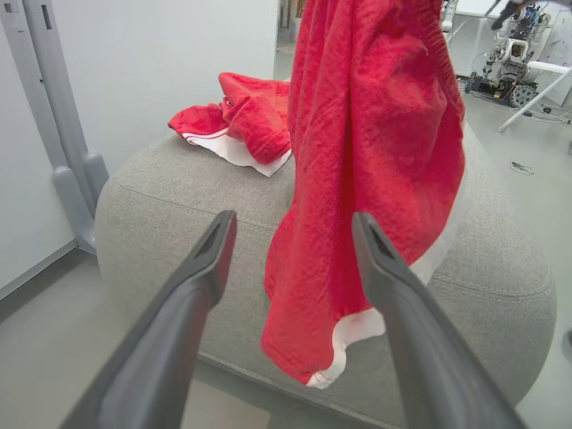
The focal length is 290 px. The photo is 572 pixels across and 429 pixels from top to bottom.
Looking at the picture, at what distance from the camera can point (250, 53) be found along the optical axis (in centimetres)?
107.1

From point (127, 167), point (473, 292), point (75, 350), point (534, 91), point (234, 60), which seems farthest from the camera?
point (534, 91)

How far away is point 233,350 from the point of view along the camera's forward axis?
362mm

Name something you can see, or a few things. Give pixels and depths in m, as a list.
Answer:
- grey partition post [64, 136]: 0.540 m

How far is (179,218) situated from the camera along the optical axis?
31.9 cm

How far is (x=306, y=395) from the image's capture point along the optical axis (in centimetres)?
35.9

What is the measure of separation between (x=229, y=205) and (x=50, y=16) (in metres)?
0.483

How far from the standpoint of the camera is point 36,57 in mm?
464

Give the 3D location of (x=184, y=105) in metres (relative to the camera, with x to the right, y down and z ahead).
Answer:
(-0.288, -0.311, 0.828)

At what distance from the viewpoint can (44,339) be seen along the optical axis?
50.2cm

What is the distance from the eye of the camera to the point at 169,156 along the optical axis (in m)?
0.372

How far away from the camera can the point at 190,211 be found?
0.318 m

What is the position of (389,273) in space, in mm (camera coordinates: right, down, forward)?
(31, 18, 86)

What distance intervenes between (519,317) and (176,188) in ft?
1.211

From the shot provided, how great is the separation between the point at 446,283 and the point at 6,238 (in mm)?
676

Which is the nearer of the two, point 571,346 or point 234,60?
point 571,346

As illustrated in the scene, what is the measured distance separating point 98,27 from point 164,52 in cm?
17.8

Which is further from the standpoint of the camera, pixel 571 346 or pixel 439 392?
pixel 571 346
